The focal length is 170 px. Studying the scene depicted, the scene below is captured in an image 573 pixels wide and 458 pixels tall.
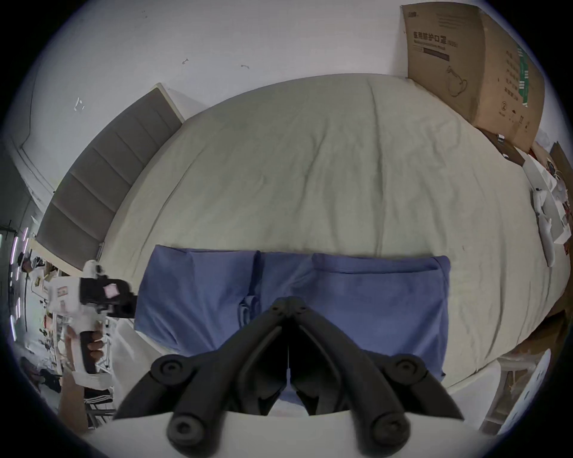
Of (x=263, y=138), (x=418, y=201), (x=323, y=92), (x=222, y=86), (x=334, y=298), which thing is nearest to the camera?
(x=334, y=298)

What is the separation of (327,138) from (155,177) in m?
0.599

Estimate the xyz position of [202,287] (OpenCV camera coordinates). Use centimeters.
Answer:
(-11.6, 8.1, 20.7)

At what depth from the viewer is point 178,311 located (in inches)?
7.75

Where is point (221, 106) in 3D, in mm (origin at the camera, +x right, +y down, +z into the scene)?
(-363, -695, 745)

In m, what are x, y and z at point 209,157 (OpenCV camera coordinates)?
(-0.210, -0.194, 0.404)

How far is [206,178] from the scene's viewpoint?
0.352 metres

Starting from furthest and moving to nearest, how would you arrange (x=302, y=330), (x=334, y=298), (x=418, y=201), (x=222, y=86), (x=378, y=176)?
(x=222, y=86), (x=378, y=176), (x=418, y=201), (x=334, y=298), (x=302, y=330)

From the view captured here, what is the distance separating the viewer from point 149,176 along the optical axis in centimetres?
52.9

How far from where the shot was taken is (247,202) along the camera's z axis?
0.897 feet

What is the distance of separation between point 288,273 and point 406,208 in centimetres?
18.0

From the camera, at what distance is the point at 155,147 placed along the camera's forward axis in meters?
0.718

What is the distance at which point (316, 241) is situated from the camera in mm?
207

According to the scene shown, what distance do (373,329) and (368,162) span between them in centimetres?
24.5

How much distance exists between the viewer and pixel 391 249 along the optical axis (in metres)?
0.176

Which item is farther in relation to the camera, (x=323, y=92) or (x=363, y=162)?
(x=323, y=92)

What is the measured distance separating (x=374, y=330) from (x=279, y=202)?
21.0 cm

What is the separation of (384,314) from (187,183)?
18.27 inches

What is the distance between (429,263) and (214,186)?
1.257ft

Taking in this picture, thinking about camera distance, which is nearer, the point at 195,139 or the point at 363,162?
the point at 363,162

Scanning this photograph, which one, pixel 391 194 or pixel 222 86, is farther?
pixel 222 86

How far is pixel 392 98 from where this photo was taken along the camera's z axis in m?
0.365

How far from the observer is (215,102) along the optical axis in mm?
836
